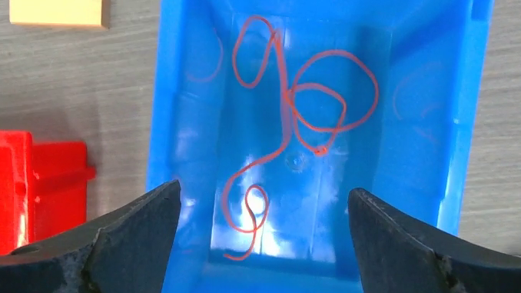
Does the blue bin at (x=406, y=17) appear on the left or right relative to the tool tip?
right
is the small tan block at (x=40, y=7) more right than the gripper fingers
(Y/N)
N
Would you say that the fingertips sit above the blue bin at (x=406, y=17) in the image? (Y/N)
N
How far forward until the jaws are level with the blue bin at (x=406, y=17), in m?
~0.131 metres
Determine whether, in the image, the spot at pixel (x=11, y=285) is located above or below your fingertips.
below
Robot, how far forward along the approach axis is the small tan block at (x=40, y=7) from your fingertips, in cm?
~17.1 centimetres
